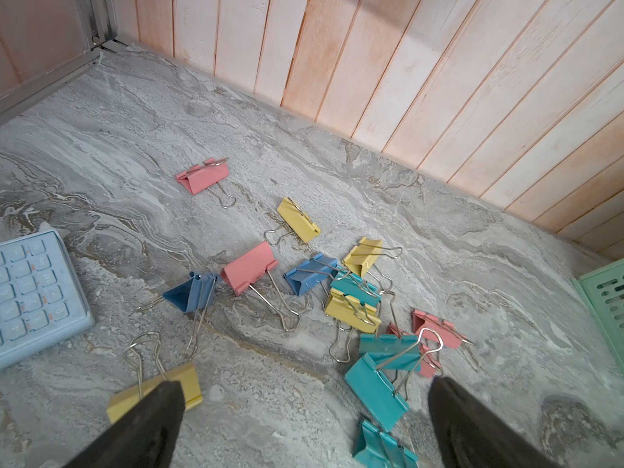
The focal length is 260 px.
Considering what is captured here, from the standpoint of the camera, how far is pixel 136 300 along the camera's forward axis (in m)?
0.199

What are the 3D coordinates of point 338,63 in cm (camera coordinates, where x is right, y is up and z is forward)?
(4.0, 24.3, 40.6)

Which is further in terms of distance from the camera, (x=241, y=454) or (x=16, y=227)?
(x=16, y=227)

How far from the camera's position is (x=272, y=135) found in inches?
14.60

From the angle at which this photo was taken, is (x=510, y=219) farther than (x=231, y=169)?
Yes

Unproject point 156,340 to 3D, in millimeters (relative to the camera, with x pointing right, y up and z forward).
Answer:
(-115, -74, 189)

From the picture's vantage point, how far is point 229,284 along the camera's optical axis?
224 mm

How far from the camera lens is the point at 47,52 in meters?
0.338

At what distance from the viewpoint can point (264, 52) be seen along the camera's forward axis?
408 mm

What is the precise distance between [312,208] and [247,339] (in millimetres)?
164

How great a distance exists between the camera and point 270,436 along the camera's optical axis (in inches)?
7.21

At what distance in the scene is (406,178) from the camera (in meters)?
0.433

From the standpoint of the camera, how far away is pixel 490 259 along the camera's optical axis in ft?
1.296

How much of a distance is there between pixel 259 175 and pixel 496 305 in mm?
340

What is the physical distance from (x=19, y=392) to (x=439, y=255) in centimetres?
40.9

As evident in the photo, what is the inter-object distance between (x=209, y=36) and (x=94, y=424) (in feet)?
1.519

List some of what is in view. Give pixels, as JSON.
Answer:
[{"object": "yellow clip", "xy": [186, 382]}]

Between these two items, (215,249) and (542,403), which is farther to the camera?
(542,403)
